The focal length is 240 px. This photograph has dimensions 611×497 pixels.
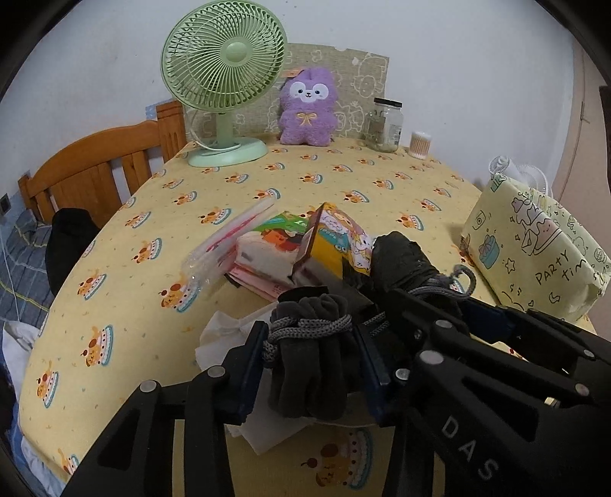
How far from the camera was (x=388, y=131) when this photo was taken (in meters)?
0.486

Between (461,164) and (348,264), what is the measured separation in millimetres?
838

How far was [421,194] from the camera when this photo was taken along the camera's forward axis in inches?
13.36

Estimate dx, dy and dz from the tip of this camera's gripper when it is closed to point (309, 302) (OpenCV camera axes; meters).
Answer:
(0.001, -0.019, -0.026)

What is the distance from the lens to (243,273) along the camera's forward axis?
17.7cm

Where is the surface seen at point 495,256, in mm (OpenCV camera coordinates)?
(185, -11, 178)

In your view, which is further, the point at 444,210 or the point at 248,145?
the point at 248,145

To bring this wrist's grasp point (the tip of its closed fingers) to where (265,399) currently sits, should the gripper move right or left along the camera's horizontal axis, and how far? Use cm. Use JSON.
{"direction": "left", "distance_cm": 2.1}

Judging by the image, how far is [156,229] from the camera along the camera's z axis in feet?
0.771

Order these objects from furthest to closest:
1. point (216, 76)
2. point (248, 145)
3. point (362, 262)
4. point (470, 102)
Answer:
point (470, 102) → point (248, 145) → point (216, 76) → point (362, 262)

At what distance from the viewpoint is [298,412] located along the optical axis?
3.57 inches

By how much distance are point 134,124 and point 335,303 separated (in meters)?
0.767

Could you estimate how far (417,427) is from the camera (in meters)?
0.047

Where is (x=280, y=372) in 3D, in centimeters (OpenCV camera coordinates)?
(-1.2, 4.6, 9.5)

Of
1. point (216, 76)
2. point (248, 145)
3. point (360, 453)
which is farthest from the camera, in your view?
point (248, 145)

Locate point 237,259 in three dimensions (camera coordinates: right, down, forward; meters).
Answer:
(-0.053, -0.006, 0.172)

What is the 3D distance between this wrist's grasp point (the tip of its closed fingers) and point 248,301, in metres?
0.060

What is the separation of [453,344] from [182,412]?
0.312ft

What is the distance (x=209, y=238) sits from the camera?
0.521 ft

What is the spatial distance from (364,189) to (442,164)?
0.389 metres

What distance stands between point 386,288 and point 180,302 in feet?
0.493

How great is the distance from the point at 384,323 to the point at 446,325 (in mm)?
39

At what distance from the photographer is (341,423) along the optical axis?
106 millimetres

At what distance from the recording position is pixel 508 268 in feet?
0.523

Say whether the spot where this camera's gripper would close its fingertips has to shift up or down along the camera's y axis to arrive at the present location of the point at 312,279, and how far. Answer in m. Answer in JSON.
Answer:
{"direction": "up", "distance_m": 0.028}

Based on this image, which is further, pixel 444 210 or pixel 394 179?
pixel 394 179
